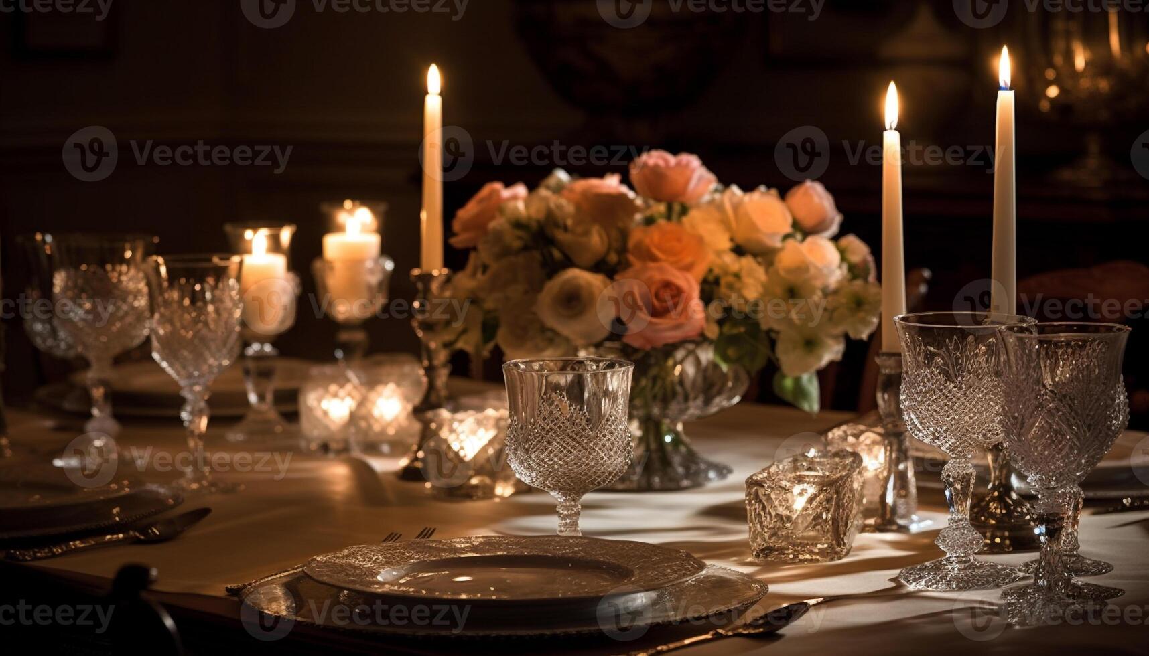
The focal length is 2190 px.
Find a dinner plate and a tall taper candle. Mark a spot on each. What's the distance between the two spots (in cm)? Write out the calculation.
Dinner plate: at (496, 620), depth: about 121.9 cm
Tall taper candle: at (1003, 200), depth: about 138.6 cm
Gap in the image plane: about 39.9 cm
Depth gap = 138.6 - 121.9 = 16.7 cm
Distance = sqrt(gap in the image plane^2 + depth gap^2) = sqrt(39.9^2 + 16.7^2) = 43.3 cm
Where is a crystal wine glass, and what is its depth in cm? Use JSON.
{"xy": [1060, 442], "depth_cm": 124.9}
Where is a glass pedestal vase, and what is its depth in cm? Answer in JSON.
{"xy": [666, 413], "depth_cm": 162.0}
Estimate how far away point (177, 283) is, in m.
1.621
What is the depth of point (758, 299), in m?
1.603
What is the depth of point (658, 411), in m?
1.615
